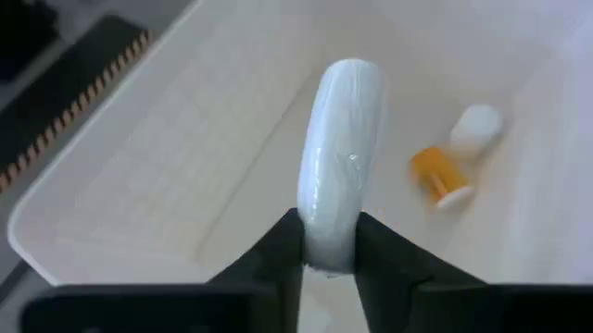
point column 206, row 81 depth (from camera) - 289 mm
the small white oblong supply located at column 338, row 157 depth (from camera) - 95 mm
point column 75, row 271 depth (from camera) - 199 mm
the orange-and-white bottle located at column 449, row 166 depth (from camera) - 351 mm
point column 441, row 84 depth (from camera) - 363 mm
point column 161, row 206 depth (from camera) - 296 mm
